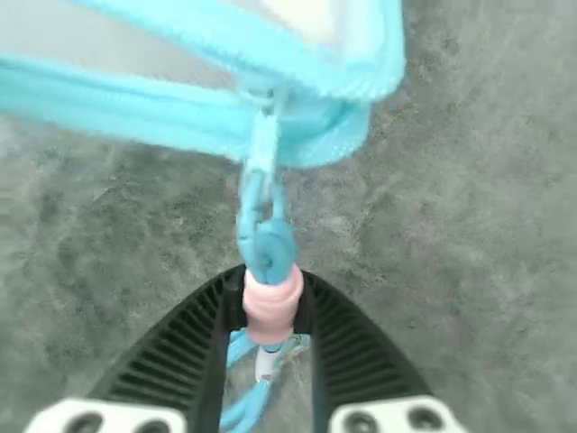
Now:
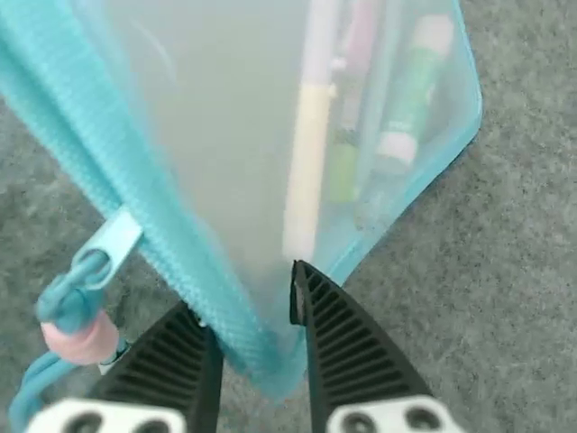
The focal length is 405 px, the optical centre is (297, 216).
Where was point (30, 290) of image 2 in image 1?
[172, 230]
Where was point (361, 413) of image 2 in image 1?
on the gripper
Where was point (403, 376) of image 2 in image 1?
on the gripper
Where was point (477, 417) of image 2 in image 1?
out of view
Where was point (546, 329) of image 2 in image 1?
out of view
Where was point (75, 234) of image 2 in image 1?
[211, 174]
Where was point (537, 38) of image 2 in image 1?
out of view
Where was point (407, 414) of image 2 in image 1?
on the gripper
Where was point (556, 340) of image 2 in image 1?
out of view
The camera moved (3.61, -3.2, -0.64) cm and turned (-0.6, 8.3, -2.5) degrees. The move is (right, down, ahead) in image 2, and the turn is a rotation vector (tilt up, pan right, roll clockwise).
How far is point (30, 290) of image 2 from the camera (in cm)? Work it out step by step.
Match in image 1: (172, 230)
Lens distortion: small
Without the rotation = (172, 230) rotated by (0.6, -8.3, 2.5) degrees = (104, 219)
Parallax in x = 104 - 30 = 74 px
Pixels from centre = 104 - 297 = -193 px
Depth = (focal length × move right - pixels from centre × move ahead) / parallax = (405 × 3.61 - (-193) × (-0.64)) / 74 = (1462.05 - 123.52) / 74 = 1338.53 / 74 = 18.1 cm
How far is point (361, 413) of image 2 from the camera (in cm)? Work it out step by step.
Match in image 1: it moves with the camera, so can't triangulate
Depth ≈ 7.5 cm
